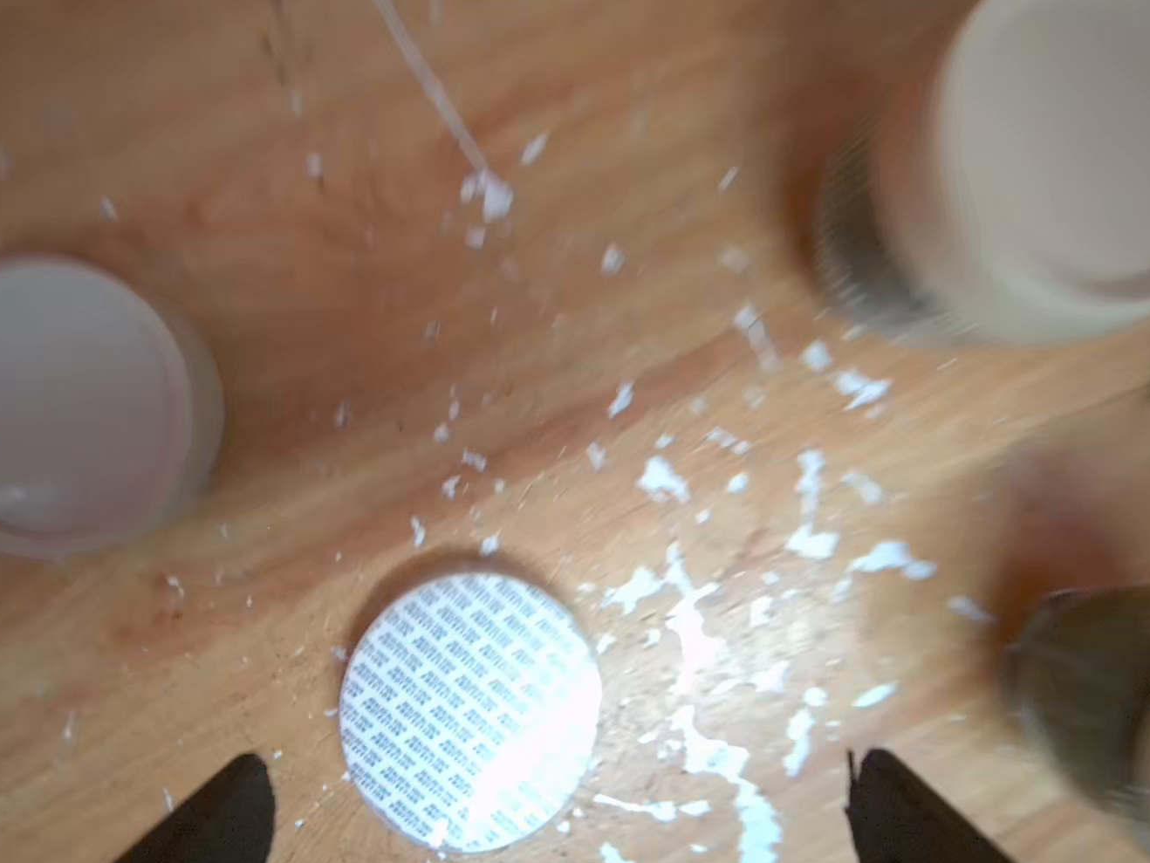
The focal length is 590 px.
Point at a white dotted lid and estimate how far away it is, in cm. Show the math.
Pixel: (475, 711)
Opposite edges: (340, 695), (597, 730)
Size in the image = sqrt((597 - 340)**2 + (730 - 695)**2) = 259 px
True size ~ 8.4 cm
Distance = focal length * true size / size in the image = 590 * 8.4 / 259 = 19.1 cm
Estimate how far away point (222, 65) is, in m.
0.188
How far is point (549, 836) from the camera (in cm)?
20.4
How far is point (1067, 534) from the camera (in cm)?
22.3
